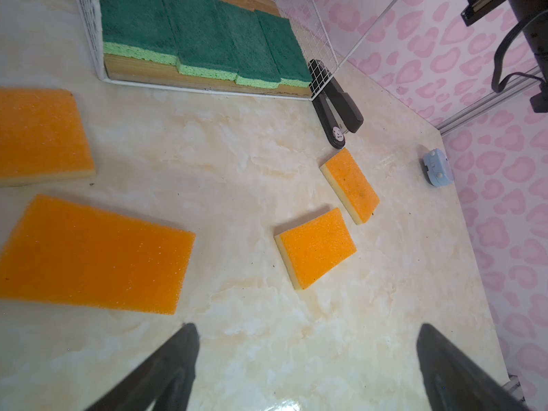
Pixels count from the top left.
Which fits the blank to make this false, farther from or closer to: 'the black stapler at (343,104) is ___ the camera than the green sponge at (137,35)'?
closer to

To separate the green sponge at (137,35) from the black stapler by inserting the gripper between them, on which side of the black stapler does it enter in the image, right or left?
left

If the robot visits the green sponge at (137,35) first and then the black stapler, which way does it travel between them, right or left?
right

If this image were spun half a turn, would the gripper appear left of the orange sponge at (80,254)?
yes

Would shifting the gripper to the right, as the camera sees it, shrink its sideways misalignment with the orange sponge at (80,254)?
no

A horizontal line sweeps down the photo from the top edge. Which of the green sponge at (137,35) or the orange sponge at (80,254) does it touch first?
the green sponge

